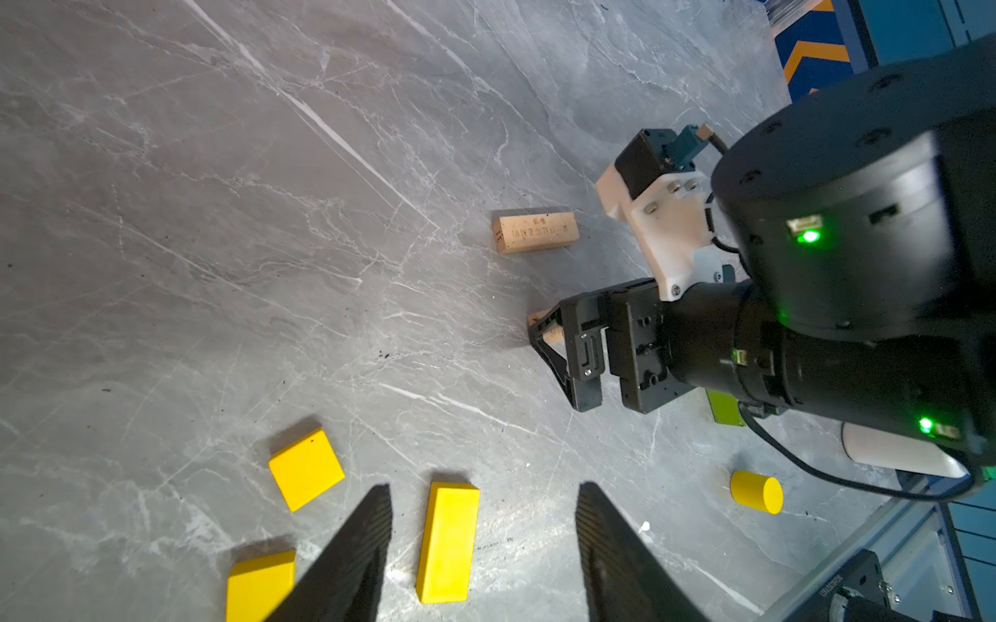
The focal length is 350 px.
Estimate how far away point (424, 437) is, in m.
0.24
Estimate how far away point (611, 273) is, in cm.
32.9
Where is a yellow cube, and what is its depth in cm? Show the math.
Location: (306, 467)
Opposite edges: (292, 444), (320, 494)
Size in the image = sqrt((320 - 292)**2 + (494 - 444)**2) = 57 px
True size ~ 3.1 cm
Depth = focal length * true size / size in the image = 350 * 3.1 / 57 = 19.0 cm
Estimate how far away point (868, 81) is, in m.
0.11
